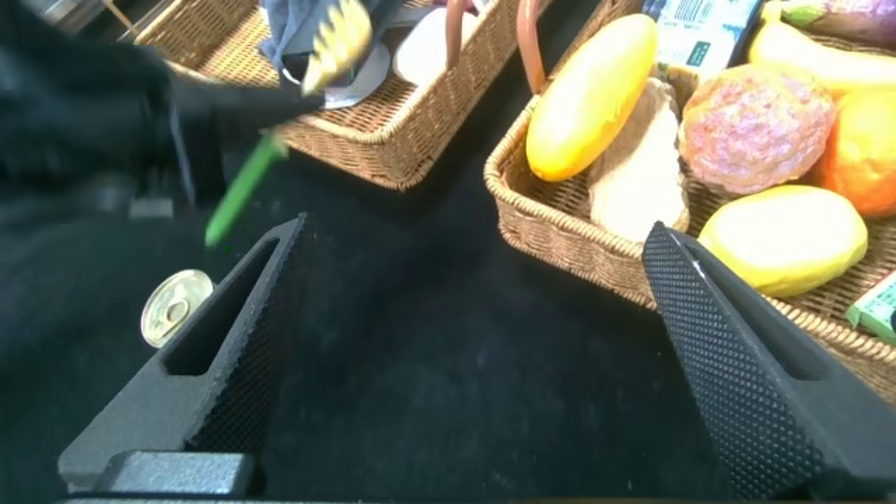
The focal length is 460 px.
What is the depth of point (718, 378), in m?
0.087
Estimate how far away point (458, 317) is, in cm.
33.2
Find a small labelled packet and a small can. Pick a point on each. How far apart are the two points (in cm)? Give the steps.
Small labelled packet: at (872, 312), depth ≈ 24.5 cm
Small can: at (175, 300), depth ≈ 36.6 cm
Difference in the image plane ≈ 45.1 cm
Depth difference = 36.6 - 24.5 = 12.1 cm
Straight-line distance = sqrt(difference in the image plane^2 + depth difference^2) = sqrt(45.1^2 + 12.1^2) = 46.7 cm
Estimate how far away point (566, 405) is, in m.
0.286
